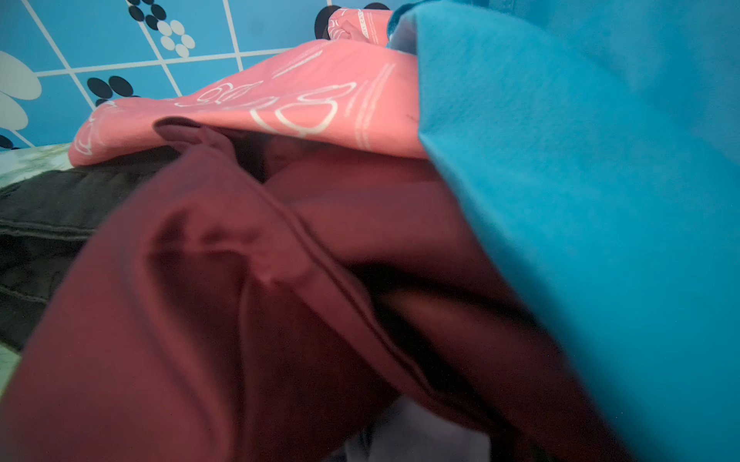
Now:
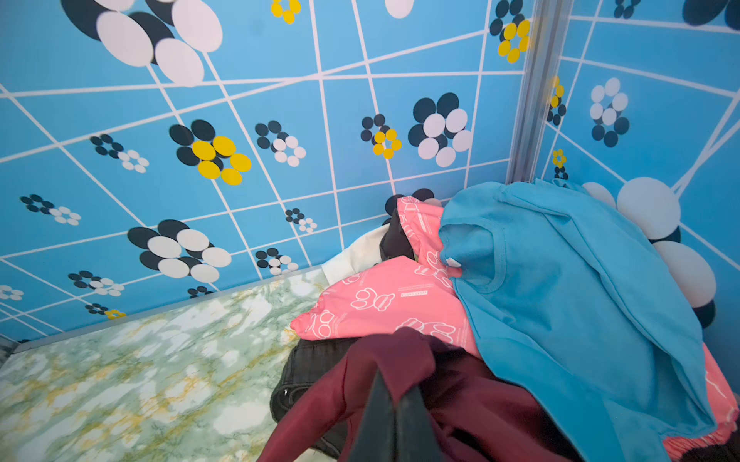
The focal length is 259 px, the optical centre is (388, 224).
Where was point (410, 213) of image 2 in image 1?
[346, 15]
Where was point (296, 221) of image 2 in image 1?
[152, 22]
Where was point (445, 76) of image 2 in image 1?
out of view
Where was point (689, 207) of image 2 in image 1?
out of view
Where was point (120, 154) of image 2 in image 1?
out of view
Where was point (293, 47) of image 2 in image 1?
out of view
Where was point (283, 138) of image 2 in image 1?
out of view
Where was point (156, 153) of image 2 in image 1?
out of view
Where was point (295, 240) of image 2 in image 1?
[158, 66]
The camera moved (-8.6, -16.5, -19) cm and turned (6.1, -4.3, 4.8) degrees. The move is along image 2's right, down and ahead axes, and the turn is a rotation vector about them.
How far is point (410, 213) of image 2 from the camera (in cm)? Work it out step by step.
Same point in image 1: (346, 15)
Lens distortion: small, but non-square pixels can throw off triangulation
Estimated depth: about 50.6 cm
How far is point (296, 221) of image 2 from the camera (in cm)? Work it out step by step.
Same point in image 1: (152, 22)
Lens distortion: small, but non-square pixels can throw off triangulation
Estimated depth: about 54.9 cm
